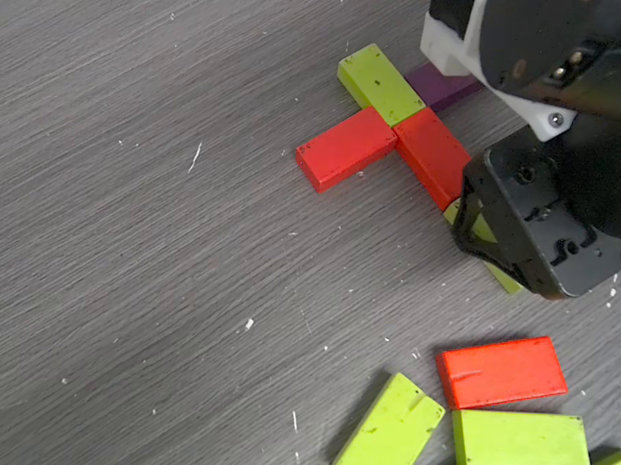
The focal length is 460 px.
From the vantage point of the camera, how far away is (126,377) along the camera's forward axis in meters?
0.256

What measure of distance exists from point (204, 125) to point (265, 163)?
0.177 feet

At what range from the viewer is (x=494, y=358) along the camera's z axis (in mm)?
270

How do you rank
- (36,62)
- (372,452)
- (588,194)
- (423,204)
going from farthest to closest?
(36,62), (423,204), (372,452), (588,194)

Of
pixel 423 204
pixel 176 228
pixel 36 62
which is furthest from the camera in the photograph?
pixel 36 62

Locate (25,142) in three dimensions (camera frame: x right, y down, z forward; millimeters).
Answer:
(-209, -63, 311)

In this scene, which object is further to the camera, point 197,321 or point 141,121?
point 141,121

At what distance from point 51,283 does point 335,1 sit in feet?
0.947

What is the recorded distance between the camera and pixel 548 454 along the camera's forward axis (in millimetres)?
253

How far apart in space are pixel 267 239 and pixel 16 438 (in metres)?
0.186

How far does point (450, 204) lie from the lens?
30.1 cm

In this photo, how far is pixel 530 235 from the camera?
203 mm

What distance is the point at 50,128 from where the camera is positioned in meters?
0.316

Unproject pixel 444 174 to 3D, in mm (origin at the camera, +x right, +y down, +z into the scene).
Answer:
(80, -33, 307)

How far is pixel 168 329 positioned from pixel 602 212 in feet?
0.710

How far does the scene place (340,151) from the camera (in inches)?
12.12

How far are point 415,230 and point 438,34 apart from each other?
0.110 meters

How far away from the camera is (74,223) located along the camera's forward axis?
290 mm

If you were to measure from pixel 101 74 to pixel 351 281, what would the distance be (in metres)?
0.237

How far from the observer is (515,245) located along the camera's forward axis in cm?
21.4

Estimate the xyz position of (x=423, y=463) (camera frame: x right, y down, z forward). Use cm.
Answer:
(5.8, 11.6, 25.8)

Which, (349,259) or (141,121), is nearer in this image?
(349,259)

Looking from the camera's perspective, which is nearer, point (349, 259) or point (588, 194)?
point (588, 194)
